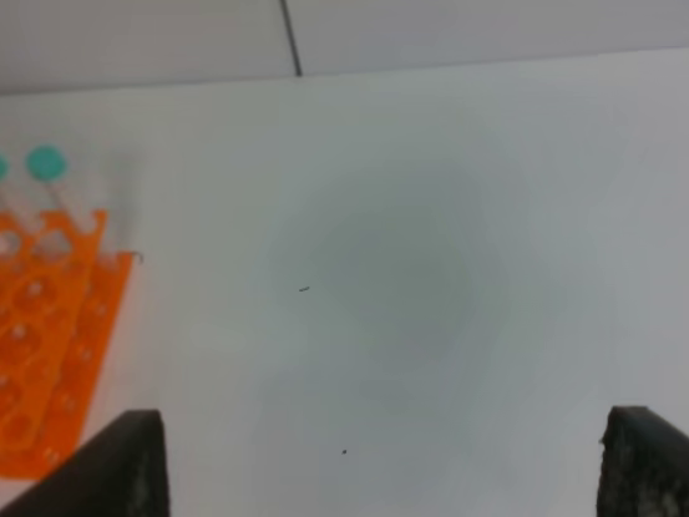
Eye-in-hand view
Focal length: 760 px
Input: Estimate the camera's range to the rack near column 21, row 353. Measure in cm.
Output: 44.2 centimeters, roughly.
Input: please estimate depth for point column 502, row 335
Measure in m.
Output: It's about 0.472 meters away.
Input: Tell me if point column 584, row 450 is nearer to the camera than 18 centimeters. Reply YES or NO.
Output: NO
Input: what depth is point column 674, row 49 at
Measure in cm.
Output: 60.4 centimeters, roughly.
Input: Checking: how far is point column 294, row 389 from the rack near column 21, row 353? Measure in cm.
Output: I'd say 15.8 centimeters.
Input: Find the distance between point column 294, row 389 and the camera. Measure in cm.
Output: Somewhere near 46.6 centimeters.
